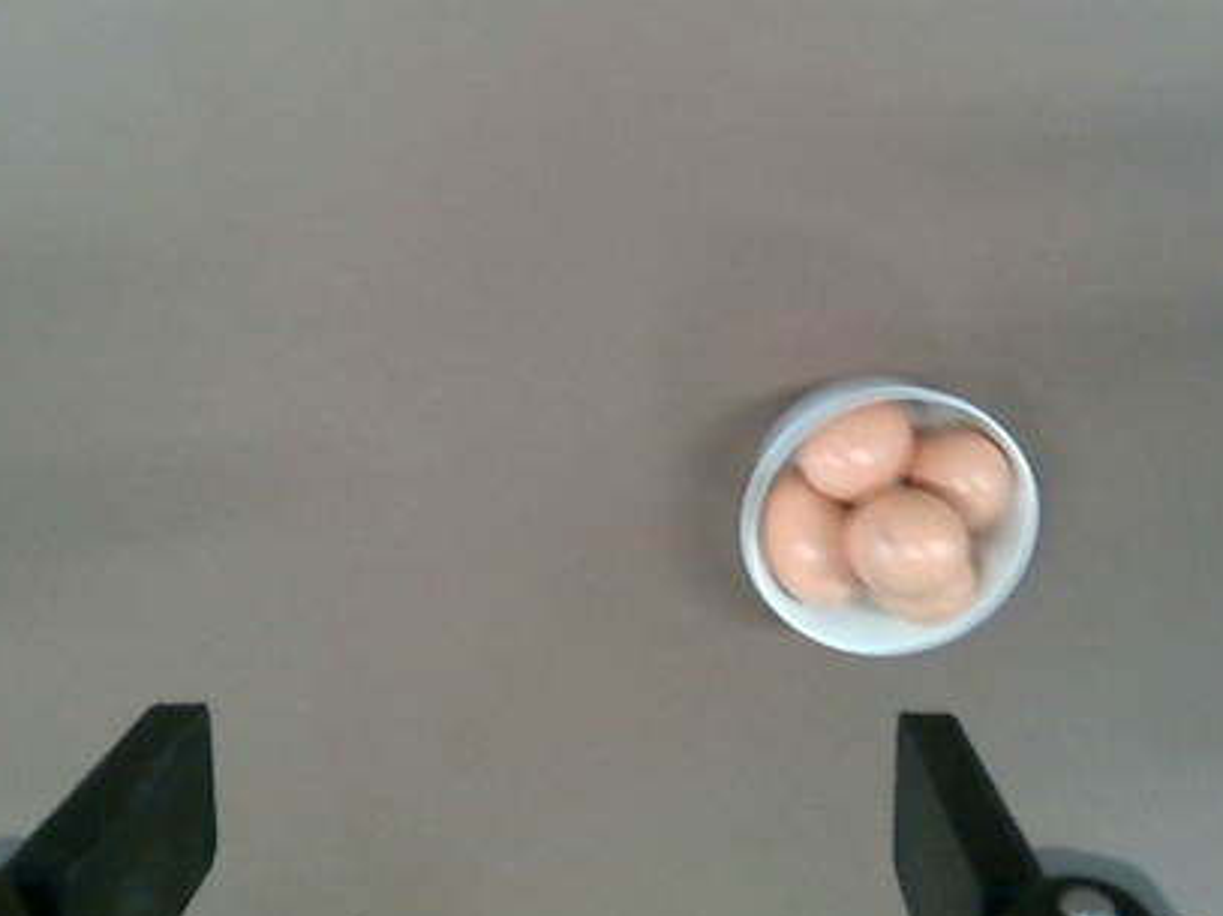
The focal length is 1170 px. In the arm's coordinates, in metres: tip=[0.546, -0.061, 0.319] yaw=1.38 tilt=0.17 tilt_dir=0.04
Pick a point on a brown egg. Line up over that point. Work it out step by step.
Brown egg: at (857, 451)
Where the gripper would land: (574, 240)
Gap right in the image ≈ 0.110 m
Gap up in the image ≈ -0.078 m
Image right, in the arm's axes = (cos(yaw), sin(yaw)) = (cos(1.38), sin(1.38)) = (0.190, 0.982)
Image up, in the arm's axes = (-sin(yaw), cos(yaw)) = (-0.982, 0.190)
Move = gap right × image right + gap up × image up = 0.110 × (0.190, 0.982) + (-0.078) × (-0.982, 0.190) = (0.097, 0.093) m
New position = tip + move = (0.546, -0.061) + (0.097, 0.093) = (0.643, 0.032) m
Distance to move = √(0.097² + 0.093²) = 0.134 m
Lined up already (within 0.02 m)? 0.134 ≥ 0.02, so no
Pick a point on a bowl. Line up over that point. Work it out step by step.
Bowl: at (851, 626)
Where the gripper would land: (574, 240)
Gap right in the image ≈ 0.112 m
Gap up in the image ≈ -0.157 m
Image right, in the arm's axes = (cos(yaw), sin(yaw)) = (cos(1.38), sin(1.38)) = (0.190, 0.982)
Image up, in the arm's axes = (-sin(yaw), cos(yaw)) = (-0.982, 0.190)
Move = gap right × image right + gap up × image up = 0.112 × (0.190, 0.982) + (-0.157) × (-0.982, 0.190) = (0.175, 0.080) m
New position = tip + move = (0.546, -0.061) + (0.175, 0.080) = (0.721, 0.019) m
Distance to move = √(0.175² + 0.080²) = 0.192 m
Lined up already (within 0.02 m)? 0.192 ≥ 0.02, so no
